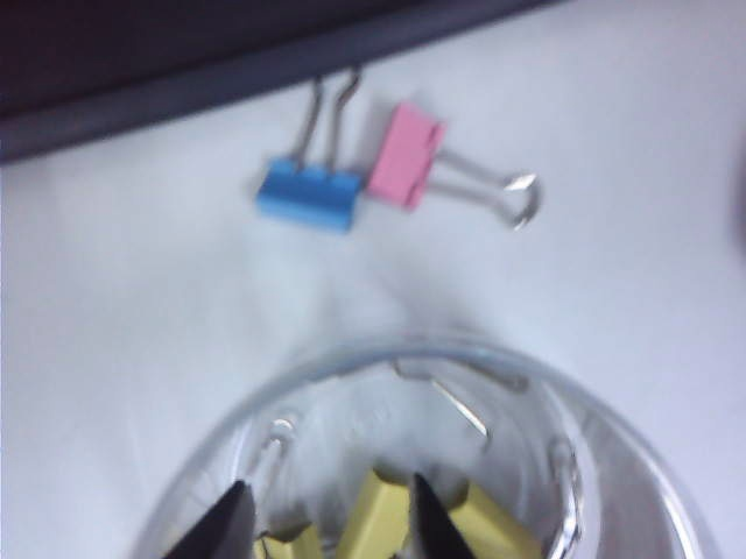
Query: depth of the yellow clip located at (380,524)
Report lengths in centimetres.
Result: 14.1 centimeters
Query: How far across, left or right, is the yellow clip located at (380,524) from the jaws, in centimetres?
Result: right by 0.8 centimeters
Query: Looking at the wrist feed, should the fingers be moved up or down to point at the yellow clip located at (380,524)?
Result: down
